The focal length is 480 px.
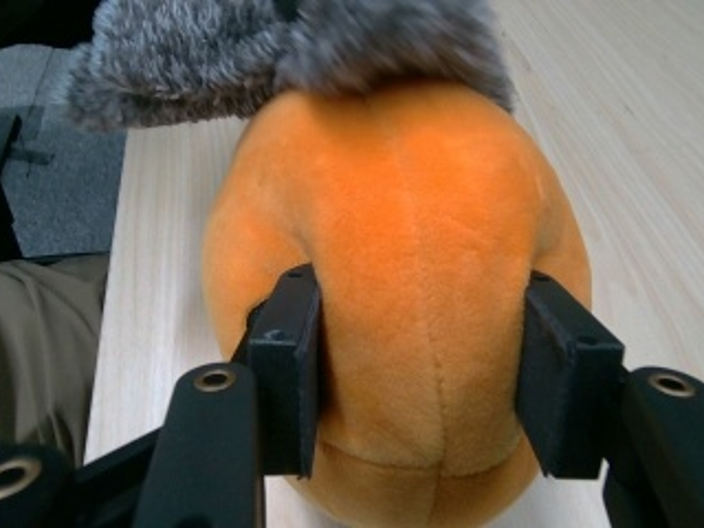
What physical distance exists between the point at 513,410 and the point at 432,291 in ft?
0.093

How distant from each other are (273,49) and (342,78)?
40 millimetres

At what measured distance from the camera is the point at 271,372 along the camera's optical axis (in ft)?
0.229

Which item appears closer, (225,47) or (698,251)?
(225,47)

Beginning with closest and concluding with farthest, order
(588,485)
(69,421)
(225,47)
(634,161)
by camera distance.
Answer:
1. (225,47)
2. (588,485)
3. (69,421)
4. (634,161)

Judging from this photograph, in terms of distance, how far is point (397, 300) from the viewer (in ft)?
0.261

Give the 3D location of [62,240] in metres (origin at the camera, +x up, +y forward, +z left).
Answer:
(0.050, 1.048, 0.627)

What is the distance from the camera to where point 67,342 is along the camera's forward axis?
29.5 centimetres

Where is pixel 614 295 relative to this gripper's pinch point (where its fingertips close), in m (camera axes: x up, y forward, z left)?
(-0.010, 0.129, -0.123)

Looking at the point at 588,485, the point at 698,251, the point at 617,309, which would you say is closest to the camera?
the point at 588,485

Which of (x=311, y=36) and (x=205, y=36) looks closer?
(x=311, y=36)

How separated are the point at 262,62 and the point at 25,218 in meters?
1.182

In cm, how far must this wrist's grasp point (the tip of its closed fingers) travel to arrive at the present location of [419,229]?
3.4

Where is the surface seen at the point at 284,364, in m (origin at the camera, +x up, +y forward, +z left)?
(-0.014, 0.069, 0.010)

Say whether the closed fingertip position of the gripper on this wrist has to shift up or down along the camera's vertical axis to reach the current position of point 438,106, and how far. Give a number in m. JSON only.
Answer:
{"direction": "up", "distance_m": 0.037}

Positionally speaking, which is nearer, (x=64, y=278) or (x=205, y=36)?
(x=205, y=36)

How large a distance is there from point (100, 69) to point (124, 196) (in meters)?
0.134

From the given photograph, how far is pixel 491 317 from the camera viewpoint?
3.19 inches

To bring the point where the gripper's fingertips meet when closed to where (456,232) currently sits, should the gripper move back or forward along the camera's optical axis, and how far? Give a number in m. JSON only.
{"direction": "back", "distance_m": 0.031}

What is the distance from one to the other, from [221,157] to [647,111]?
0.306 m

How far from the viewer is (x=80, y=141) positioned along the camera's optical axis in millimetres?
1234

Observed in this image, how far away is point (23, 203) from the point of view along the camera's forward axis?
1.101 metres

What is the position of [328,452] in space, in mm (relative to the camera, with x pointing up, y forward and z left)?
(-35, 90, 4)

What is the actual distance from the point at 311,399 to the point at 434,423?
2.2 cm

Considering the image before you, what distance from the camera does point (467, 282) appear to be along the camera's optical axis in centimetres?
8.0

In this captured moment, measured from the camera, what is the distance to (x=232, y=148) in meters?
0.286

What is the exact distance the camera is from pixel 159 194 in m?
0.260
